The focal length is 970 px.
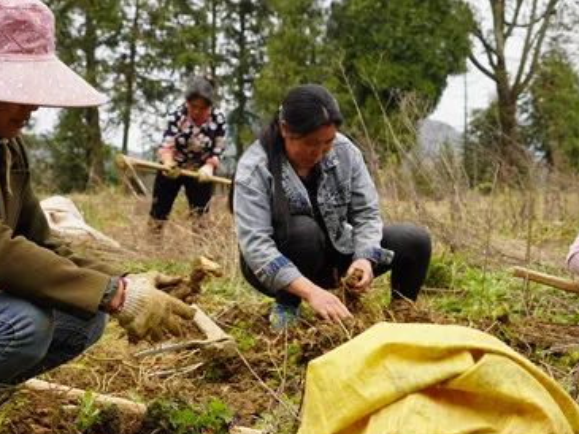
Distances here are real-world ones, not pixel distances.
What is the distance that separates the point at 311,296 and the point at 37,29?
1424 mm

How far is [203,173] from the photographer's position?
7.31 meters

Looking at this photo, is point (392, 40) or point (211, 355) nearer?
point (211, 355)

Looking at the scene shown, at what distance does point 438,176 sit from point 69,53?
61.2 feet

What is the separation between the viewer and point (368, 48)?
22258mm

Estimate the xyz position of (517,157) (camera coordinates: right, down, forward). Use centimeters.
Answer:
(194, -50, 812)

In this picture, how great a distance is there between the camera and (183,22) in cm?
2451

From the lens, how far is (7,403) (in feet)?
8.39

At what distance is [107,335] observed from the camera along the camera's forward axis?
4.38 m

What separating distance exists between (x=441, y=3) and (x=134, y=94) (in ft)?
25.8

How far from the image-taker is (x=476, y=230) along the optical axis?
6560mm

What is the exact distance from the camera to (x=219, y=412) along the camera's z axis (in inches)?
103

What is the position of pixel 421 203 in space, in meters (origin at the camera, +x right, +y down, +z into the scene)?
(0.85, -0.09, 6.19)

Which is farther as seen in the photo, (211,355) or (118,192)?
(118,192)

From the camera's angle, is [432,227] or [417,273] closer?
[417,273]

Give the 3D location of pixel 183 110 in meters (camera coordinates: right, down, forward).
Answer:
(-0.84, -0.85, 7.66)

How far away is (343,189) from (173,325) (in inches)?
67.7

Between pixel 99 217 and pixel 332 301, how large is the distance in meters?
7.89

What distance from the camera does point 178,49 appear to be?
24.1 m

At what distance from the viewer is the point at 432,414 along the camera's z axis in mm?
1582

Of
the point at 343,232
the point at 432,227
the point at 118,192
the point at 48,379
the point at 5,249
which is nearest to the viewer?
the point at 5,249

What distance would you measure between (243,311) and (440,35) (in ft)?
61.0

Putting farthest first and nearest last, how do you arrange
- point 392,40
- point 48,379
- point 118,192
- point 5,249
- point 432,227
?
point 392,40, point 118,192, point 432,227, point 48,379, point 5,249
